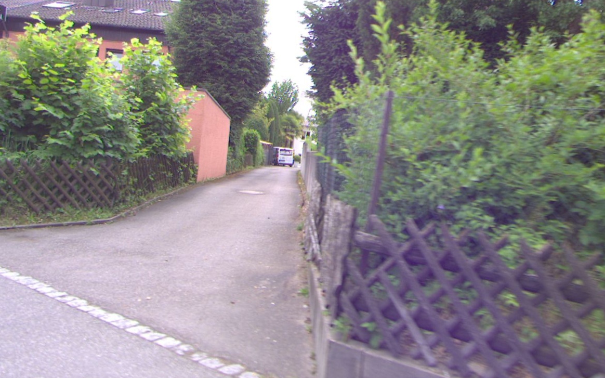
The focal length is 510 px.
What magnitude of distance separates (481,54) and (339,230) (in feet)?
5.83

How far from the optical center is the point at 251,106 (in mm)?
24247

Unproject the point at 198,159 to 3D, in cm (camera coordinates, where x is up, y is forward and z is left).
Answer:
(82, 1536, 293)

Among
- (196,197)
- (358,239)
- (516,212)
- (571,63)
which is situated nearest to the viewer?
(358,239)

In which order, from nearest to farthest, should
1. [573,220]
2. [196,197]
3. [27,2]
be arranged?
[573,220]
[196,197]
[27,2]

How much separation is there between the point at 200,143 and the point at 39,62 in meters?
6.47

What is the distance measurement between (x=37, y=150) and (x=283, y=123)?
169ft

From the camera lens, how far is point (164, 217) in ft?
31.6

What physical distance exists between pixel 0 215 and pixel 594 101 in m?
7.60

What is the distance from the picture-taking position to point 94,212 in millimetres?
8671

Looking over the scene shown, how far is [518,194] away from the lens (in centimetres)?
323

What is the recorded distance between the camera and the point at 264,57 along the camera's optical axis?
80.6 feet

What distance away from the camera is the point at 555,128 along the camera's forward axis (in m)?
3.54

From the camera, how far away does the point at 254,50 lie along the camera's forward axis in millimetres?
23310

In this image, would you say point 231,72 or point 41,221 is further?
point 231,72

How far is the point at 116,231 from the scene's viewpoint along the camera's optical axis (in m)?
8.06

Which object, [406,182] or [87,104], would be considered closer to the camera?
[406,182]

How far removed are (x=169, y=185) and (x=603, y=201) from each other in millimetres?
10935

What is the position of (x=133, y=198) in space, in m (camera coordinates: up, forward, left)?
(-0.17, 9.85, 3.02)

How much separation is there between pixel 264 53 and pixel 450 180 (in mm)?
22156

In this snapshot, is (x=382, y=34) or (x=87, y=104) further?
(x=87, y=104)

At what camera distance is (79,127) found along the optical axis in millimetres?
8837

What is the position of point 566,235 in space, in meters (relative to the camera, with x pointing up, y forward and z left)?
(-0.28, 2.97, -1.62)
